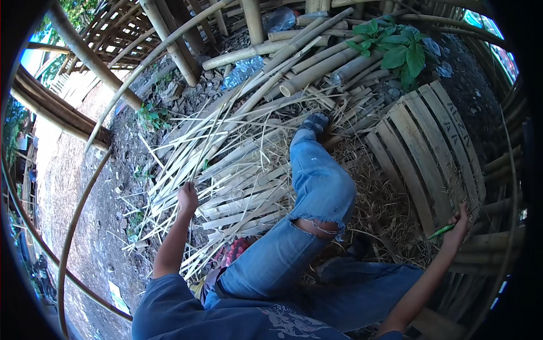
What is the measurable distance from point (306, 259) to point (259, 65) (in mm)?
1019

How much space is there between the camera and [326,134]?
30.19 inches

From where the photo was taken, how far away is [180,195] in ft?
1.822

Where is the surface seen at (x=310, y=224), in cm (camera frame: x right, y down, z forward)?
(7.9, 11.4, 30.3)

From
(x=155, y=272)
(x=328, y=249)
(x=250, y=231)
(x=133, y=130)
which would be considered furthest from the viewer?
(x=133, y=130)

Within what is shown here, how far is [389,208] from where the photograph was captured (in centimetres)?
58.8

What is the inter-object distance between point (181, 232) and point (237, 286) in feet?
0.753

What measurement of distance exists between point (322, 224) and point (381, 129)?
0.530 meters

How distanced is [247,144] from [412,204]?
2.730 feet

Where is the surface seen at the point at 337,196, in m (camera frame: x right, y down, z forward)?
(0.128, 0.062, 0.301)

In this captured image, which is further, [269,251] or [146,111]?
[146,111]

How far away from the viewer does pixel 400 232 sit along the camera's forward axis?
0.550 meters

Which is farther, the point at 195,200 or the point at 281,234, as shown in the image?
the point at 195,200

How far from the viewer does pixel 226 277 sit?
1.180 ft

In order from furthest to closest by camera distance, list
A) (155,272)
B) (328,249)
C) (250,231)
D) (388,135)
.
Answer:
(250,231), (328,249), (388,135), (155,272)

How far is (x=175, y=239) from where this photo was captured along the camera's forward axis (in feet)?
1.287

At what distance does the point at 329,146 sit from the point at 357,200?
0.295 metres

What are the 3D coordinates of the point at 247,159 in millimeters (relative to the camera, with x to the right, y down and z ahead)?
(-100, -16, 822)

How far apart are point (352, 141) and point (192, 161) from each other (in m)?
0.835

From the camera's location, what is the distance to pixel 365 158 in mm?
710

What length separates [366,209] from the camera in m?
0.602

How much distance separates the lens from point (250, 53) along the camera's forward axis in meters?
0.919

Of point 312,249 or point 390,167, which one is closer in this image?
point 312,249
